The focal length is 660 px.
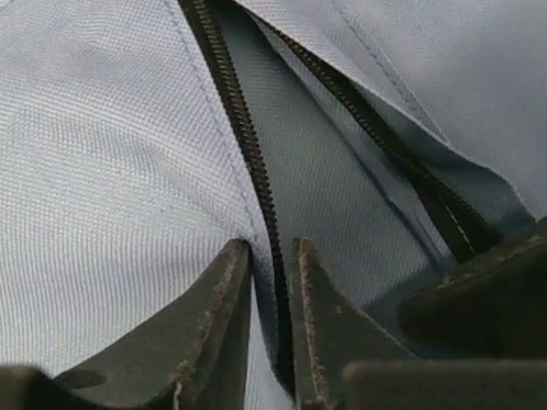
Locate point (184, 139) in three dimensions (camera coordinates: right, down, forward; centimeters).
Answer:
(-2.2, -1.7, 16.7)

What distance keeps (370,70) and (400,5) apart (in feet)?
0.084

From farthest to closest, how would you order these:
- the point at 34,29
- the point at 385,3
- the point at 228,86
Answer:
the point at 385,3
the point at 34,29
the point at 228,86

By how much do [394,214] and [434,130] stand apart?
2.9 centimetres

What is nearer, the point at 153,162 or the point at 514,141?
the point at 153,162

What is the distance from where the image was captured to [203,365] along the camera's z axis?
0.270ft

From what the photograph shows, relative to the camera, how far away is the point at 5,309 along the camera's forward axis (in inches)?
7.59

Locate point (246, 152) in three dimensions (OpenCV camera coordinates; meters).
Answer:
(-0.006, -0.013, 0.161)

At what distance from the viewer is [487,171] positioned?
206 mm

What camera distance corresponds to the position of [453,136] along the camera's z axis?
0.212 meters

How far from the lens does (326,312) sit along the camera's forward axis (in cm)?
9.9

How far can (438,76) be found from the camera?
21.1cm

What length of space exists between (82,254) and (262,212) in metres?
0.056

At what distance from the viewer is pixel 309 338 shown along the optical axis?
90mm

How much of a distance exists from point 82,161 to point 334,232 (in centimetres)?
7.7

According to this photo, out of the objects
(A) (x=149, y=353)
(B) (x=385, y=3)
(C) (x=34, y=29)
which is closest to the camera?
(A) (x=149, y=353)

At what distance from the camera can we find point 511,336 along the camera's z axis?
0.150m

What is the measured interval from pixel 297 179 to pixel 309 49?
0.140 ft

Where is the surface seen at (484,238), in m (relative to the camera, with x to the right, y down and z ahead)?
(0.066, 0.010, 0.202)

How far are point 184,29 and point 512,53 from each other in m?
0.113

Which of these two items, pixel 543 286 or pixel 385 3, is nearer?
pixel 543 286

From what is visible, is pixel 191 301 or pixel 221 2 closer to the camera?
pixel 191 301

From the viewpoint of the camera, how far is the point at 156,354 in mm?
84
